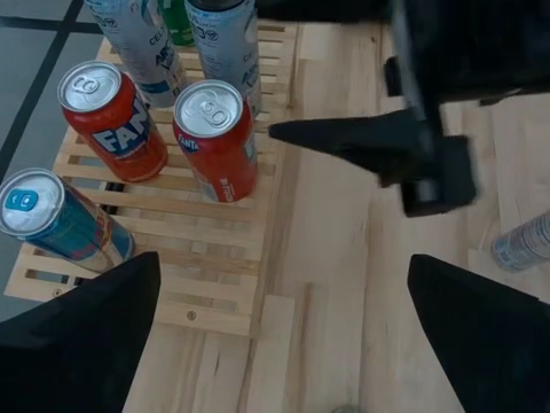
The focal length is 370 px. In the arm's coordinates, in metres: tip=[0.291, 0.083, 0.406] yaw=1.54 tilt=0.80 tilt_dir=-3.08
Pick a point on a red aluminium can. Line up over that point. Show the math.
Red aluminium can: pixel (103, 108)
Spot straight below the gripper: (300, 362)
Error right in the picture ≈ -0.148 m
Error up in the picture ≈ 0.174 m
Picture right, in the arm's axes = (cos(yaw), sin(yaw)) = (cos(1.54), sin(1.54)) = (0.031, 1.000)
Picture up, in the arm's axes = (-sin(yaw), cos(yaw)) = (-1.000, 0.031)
Move = error right × picture right + error up × picture up = -0.148 × (0.031, 1.000) + 0.174 × (-1.000, 0.031) = (-0.179, -0.143) m
New position = tip + move = (0.291, 0.083) + (-0.179, -0.143) = (0.112, -0.060) m
Distance to move = √((-0.179)² + (-0.143)²) = 0.229 m
Lined up already (within 0.02 m)? 0.229 ≥ 0.02, so no
